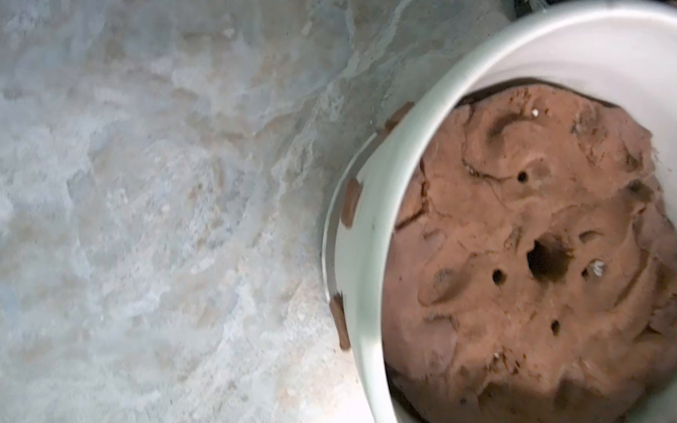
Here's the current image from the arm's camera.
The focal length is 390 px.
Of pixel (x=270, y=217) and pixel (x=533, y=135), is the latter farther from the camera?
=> no
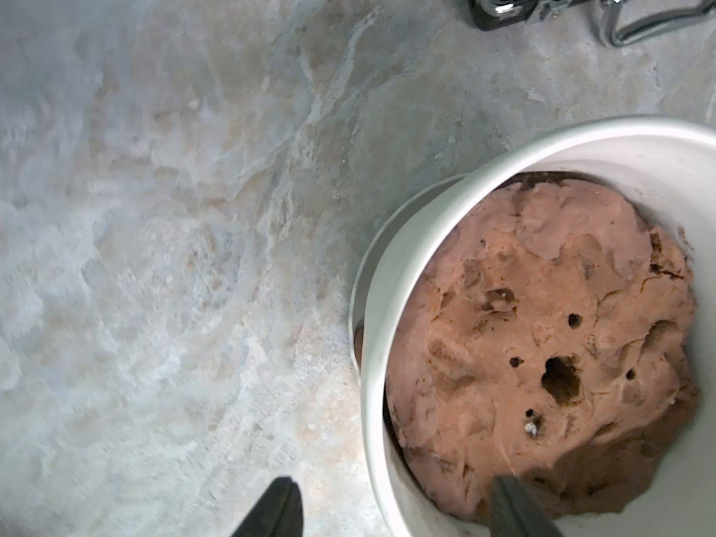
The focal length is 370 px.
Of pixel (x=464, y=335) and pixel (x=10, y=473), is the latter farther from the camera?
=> yes
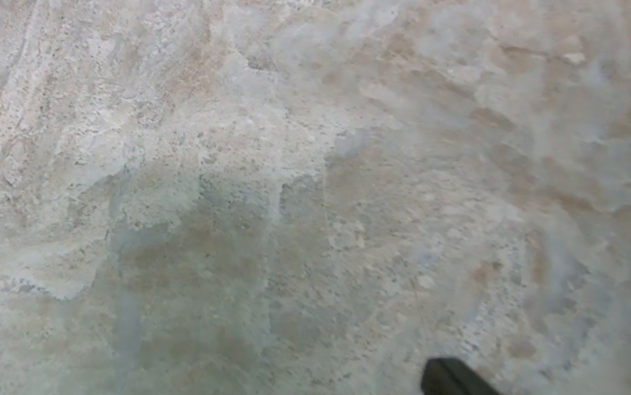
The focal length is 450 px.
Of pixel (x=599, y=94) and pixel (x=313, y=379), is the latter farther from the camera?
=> no
